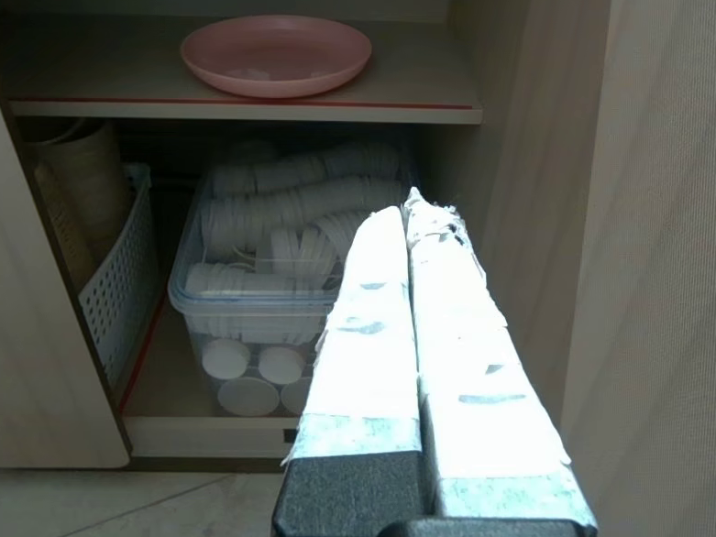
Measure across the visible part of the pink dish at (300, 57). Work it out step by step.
Physical size ≈ 19.2 cm
Opposite edges: (182, 57), (369, 57)
Apparent size = 369 - 182 = 187 px
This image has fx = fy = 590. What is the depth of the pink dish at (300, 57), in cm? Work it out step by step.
Depth = focal length * physical size / apparent size = 590 * 19.2 / 187 = 60.6 cm
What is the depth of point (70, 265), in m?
0.692
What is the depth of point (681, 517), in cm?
28.5
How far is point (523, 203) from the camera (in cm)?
45.0
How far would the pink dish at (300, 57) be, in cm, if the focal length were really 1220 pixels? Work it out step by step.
Depth = focal length * physical size / apparent size = 1220 * 19.2 / 187 = 125.3 cm
